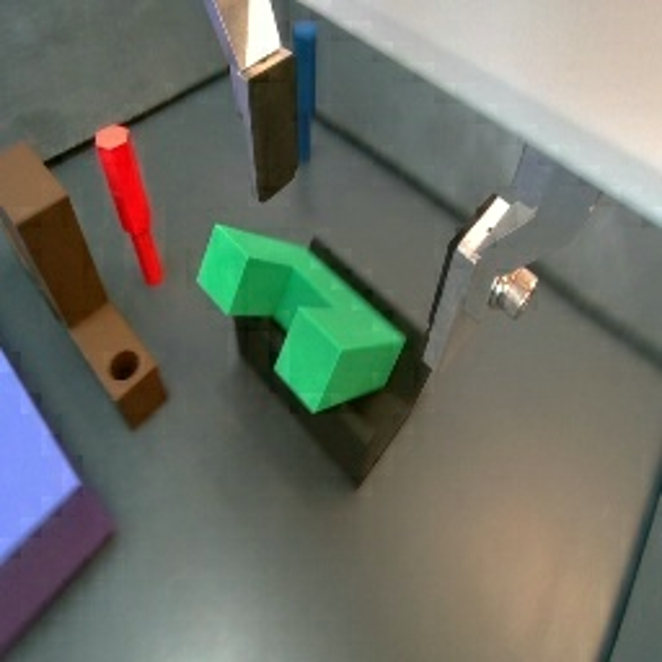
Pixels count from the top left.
**From the camera, how far is the spot at (259, 65)? No need to be exact.**
about 139 millimeters

**In this picture, how far from the camera is the spot at (265, 94)? No need to be exact.**
about 142 millimeters

**camera to the spot at (394, 482) distance pls
No need to be exact.**
about 267 millimeters

**Compute the norm of the vector from the spot at (177, 215) to the spot at (267, 614). No need to be exact.**
about 279 millimeters

**Which lies at a shorter distance from the camera: the spot at (267, 614) or the spot at (640, 526)?**
the spot at (267, 614)

**What is the distance between the camera and the spot at (104, 440)? No need to be exact.**
about 271 millimeters

**Compute the norm of the vector from the spot at (394, 482) to the spot at (259, 65). No need to be exact.**
about 204 millimeters

**What distance separates the spot at (177, 215) from the camera? No need to be exact.**
about 384 millimeters

